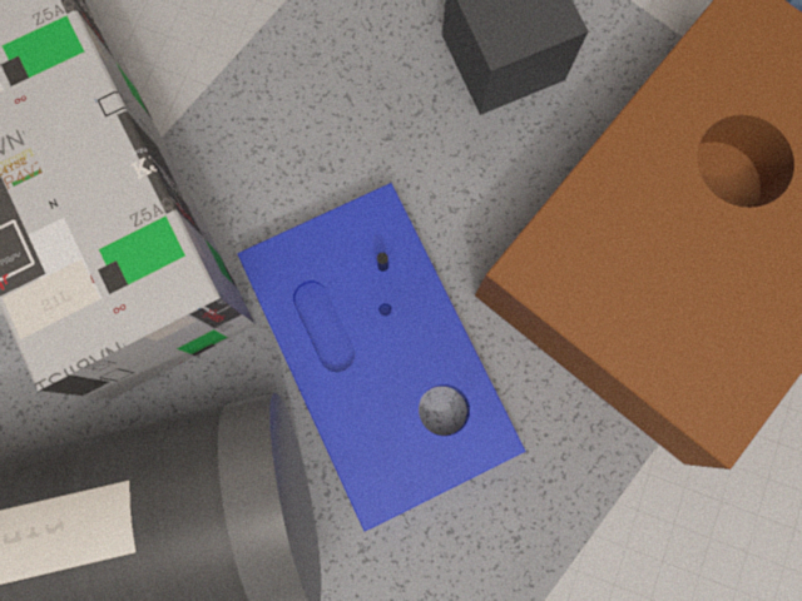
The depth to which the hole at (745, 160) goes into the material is 0.9 inches.
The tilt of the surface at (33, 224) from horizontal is 0 deg.
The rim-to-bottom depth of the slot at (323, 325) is 0.2 inches.
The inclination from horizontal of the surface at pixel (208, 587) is 29 deg.
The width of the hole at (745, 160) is 1.3 inches.
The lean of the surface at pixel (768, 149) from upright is 0 deg.
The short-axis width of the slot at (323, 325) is 0.5 inches.
